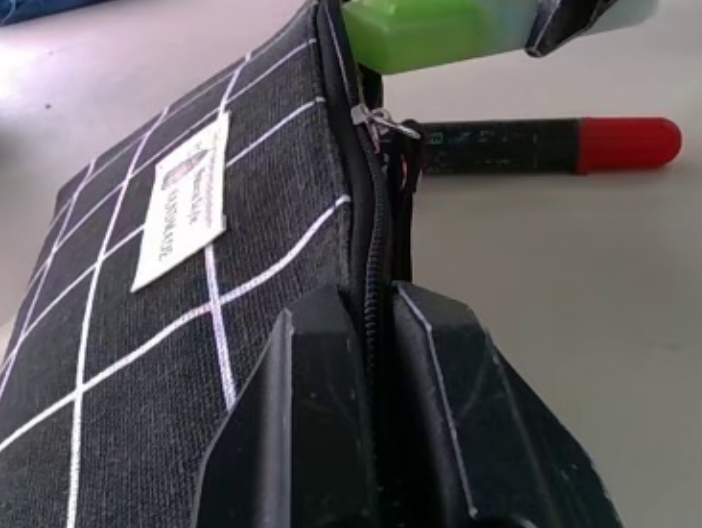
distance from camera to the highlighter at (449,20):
0.193 m.
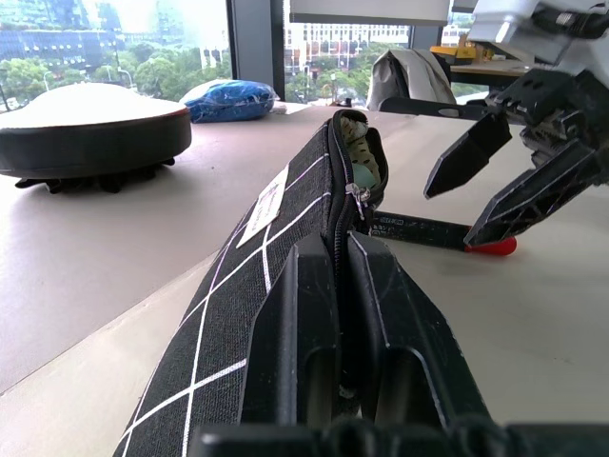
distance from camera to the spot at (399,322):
0.064 m.
